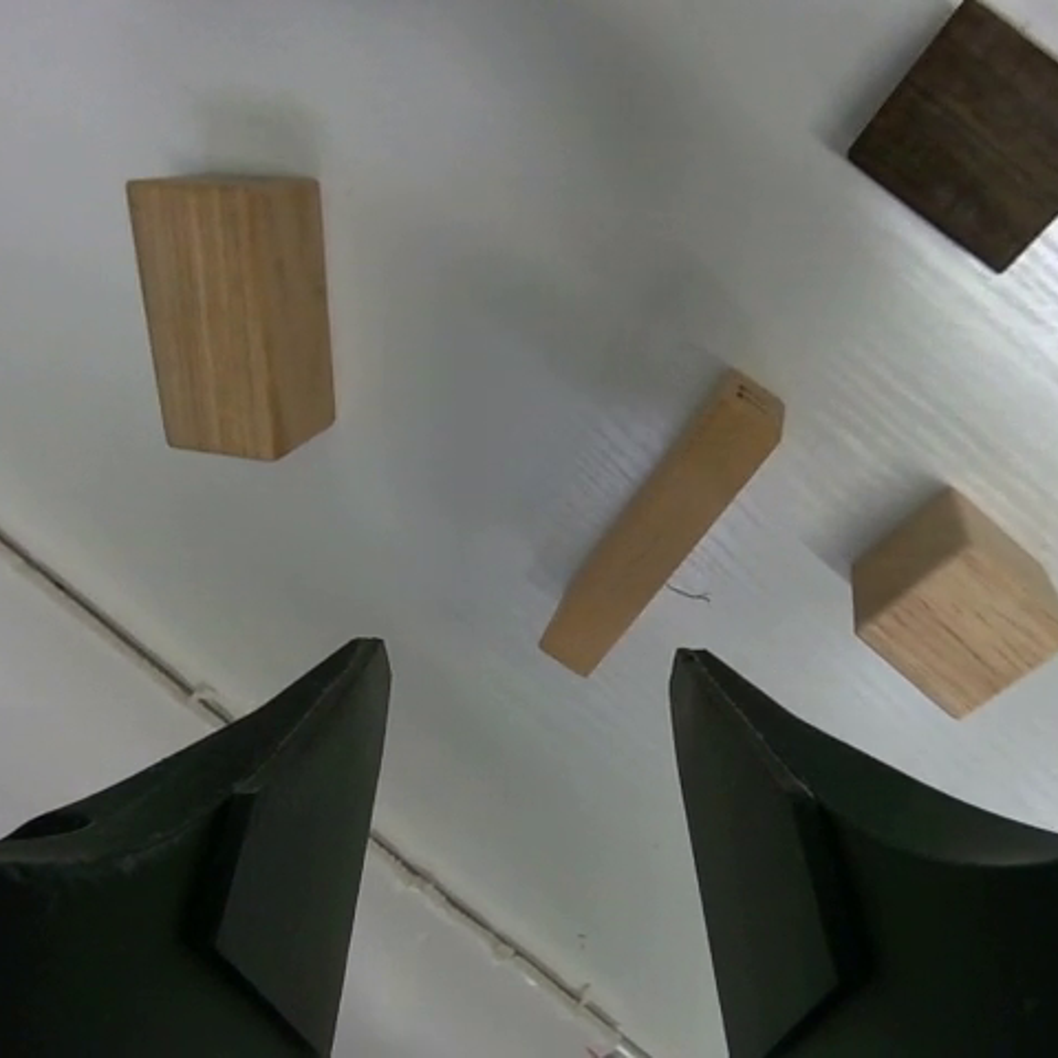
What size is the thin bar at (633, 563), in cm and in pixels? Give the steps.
True size ≈ 7.6 cm
Edge pixels: (559, 663), (764, 389)
Size in the image = √((764 - 559)² + (663 - 389)²) = 342 px
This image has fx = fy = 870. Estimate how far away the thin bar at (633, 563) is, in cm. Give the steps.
Depth = focal length · true size / size in the image = 870 · 7.6 / 342 = 19.3 cm
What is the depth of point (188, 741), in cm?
27.8
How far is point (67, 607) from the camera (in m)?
0.271
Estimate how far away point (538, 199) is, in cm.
18.4
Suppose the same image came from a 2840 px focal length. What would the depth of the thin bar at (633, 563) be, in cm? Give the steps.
Depth = focal length · true size / size in the image = 2840 · 7.6 / 342 = 63.1 cm
